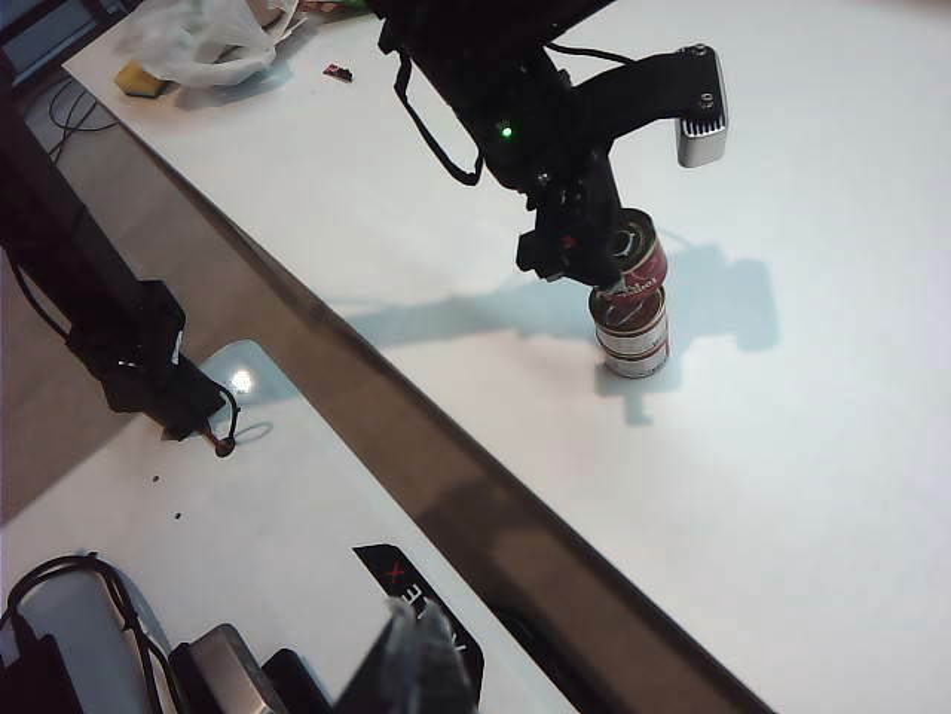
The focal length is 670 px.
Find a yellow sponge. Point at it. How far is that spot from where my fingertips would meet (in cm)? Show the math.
Where the fingertips would meet: at (420, 618), depth ≈ 9.6 cm
Yellow sponge: at (134, 81), depth ≈ 94.9 cm
Forward = object depth - fingertip depth = 94.9 - 9.6 = 85.3 cm
Right of the fingertips ≈ -48.0 cm
Down from the fingertips ≈ -42.0 cm
Straight-line distance = sqrt(forward^2 + right^2 + down^2) = sqrt(85.3^2 + (-48.0)^2 + (-42.0)^2) = 106.5 cm
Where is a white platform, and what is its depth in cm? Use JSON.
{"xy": [764, 484], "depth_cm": 46.3}
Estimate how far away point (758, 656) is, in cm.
41.3
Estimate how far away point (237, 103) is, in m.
0.897
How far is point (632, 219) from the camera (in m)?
0.442
